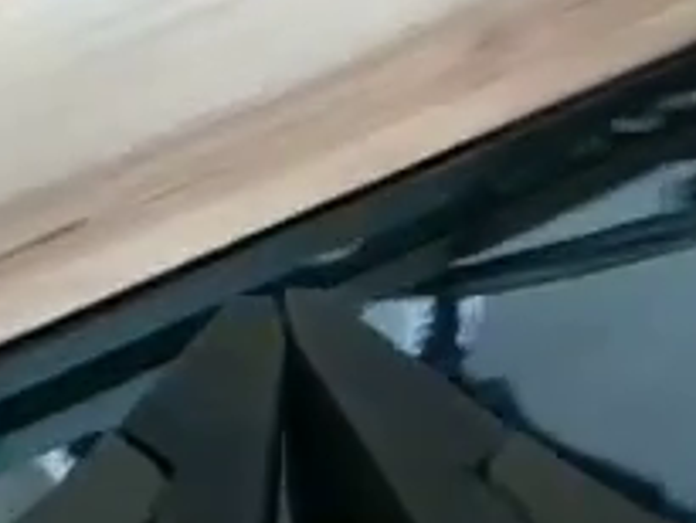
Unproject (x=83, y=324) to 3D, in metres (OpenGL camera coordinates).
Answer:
(-0.043, -0.010, -0.174)

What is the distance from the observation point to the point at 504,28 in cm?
18.5

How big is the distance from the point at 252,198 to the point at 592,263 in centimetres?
7.0

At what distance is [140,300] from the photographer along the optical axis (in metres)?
0.18

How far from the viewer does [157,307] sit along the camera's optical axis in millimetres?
178

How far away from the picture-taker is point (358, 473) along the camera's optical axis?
7.9 cm

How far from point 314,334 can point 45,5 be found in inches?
3.17

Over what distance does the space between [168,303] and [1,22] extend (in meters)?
0.05

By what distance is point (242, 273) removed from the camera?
0.599ft

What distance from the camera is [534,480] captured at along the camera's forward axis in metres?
0.07

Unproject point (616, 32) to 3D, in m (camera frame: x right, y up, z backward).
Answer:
(0.045, 0.040, -0.195)

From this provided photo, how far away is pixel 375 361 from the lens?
91 mm

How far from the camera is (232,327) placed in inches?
3.77

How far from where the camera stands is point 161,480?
2.70 inches

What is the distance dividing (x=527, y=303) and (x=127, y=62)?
9.1cm

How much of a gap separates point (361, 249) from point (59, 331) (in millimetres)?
53

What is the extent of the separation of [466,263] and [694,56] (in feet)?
0.18

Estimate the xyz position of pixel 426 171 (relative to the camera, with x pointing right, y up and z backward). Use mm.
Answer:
(12, 16, -190)
